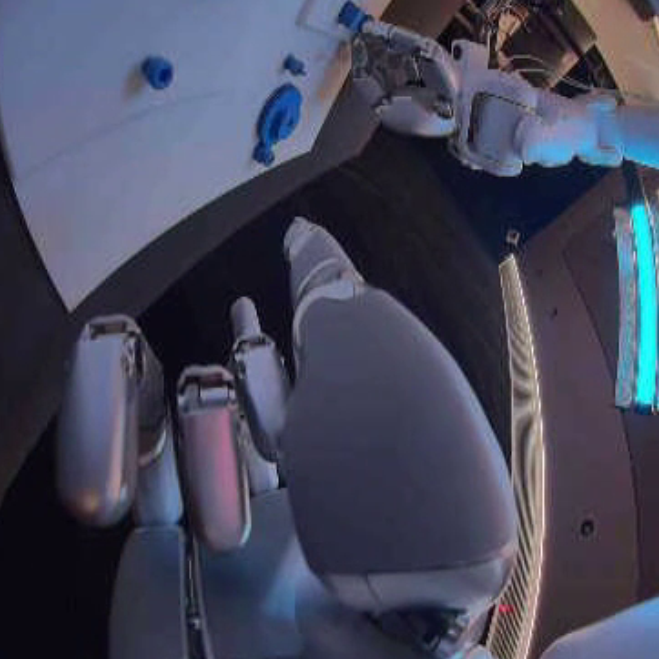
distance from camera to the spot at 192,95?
The spot at 192,95 lies at roughly 12.3 centimetres from the camera.

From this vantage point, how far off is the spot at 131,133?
The spot at 131,133 sits 10.0 centimetres from the camera.

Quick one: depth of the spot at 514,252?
The distance from the camera to the spot at 514,252 is 215.3 centimetres.

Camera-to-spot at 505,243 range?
From the lens, the spot at 505,243 is about 216.1 centimetres away.

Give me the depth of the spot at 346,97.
From where the picture was taken, the spot at 346,97 is about 35.2 centimetres away.

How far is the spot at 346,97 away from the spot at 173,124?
The spot at 346,97 and the spot at 173,124 sit about 33.4 centimetres from each other.

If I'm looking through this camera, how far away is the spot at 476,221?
The distance between the lens and the spot at 476,221 is 217.4 centimetres.

